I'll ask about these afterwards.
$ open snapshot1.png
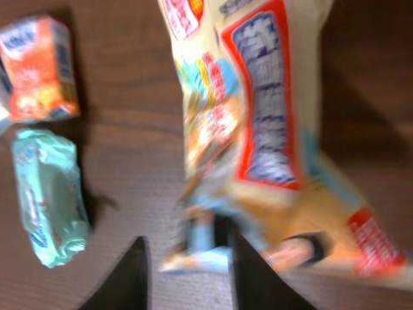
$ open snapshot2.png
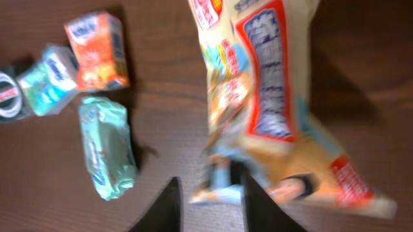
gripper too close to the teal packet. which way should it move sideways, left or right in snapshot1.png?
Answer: right
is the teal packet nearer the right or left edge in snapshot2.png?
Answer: left
